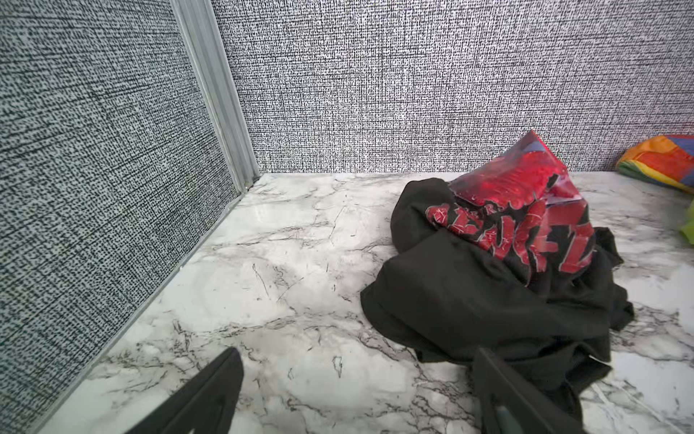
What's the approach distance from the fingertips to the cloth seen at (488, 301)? 6.2 cm.
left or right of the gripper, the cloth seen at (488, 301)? Right.
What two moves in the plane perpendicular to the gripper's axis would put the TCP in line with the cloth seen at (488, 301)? Right: 9.2 cm and down: 3.1 cm.
